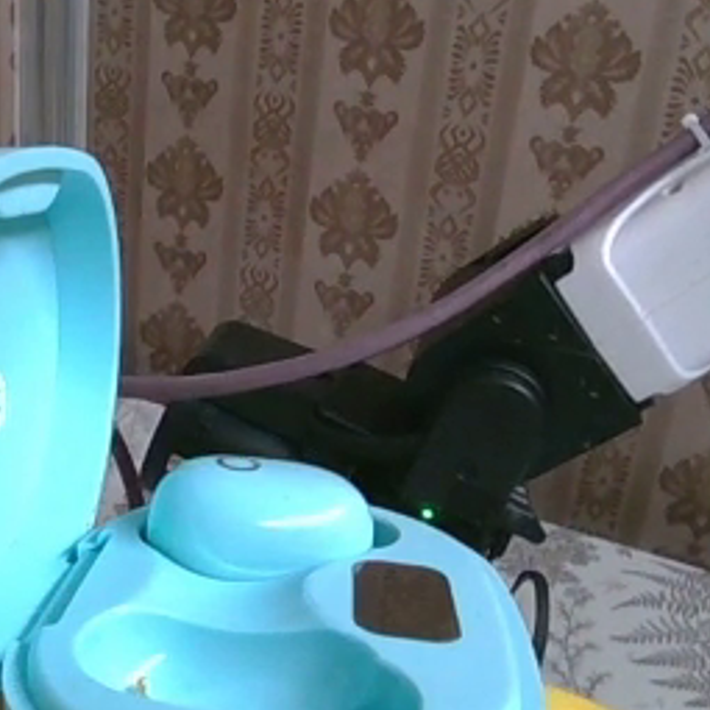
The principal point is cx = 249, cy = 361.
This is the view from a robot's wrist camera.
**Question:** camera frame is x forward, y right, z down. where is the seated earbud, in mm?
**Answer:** (95, 0, 14)

